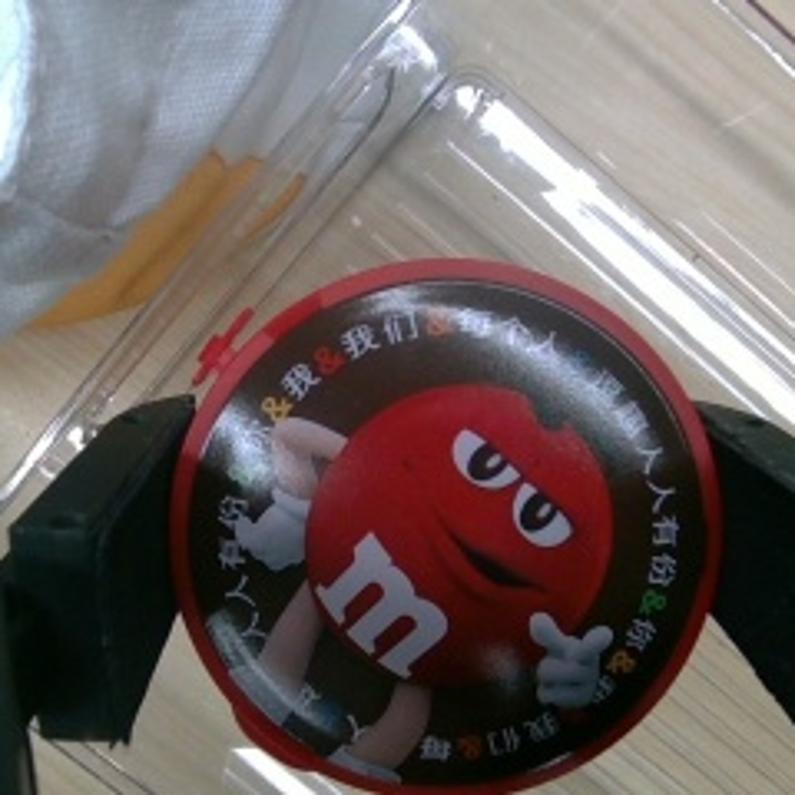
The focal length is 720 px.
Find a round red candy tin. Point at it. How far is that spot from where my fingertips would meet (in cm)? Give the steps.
Where the fingertips would meet: pixel (422, 452), depth ≈ 11.2 cm
Round red candy tin: pixel (448, 491), depth ≈ 6.8 cm
Forward = object depth - fingertip depth = 6.8 - 11.2 = -4.4 cm
Right of the fingertips ≈ -0.1 cm
Down from the fingertips ≈ 0.1 cm
Straight-line distance = sqrt(forward^2 + right^2 + down^2) = sqrt((-4.4)^2 + (-0.1)^2 + 0.1^2) = 4.4 cm
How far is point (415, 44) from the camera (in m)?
0.180
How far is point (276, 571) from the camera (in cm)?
7.0
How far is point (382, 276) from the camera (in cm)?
6.9
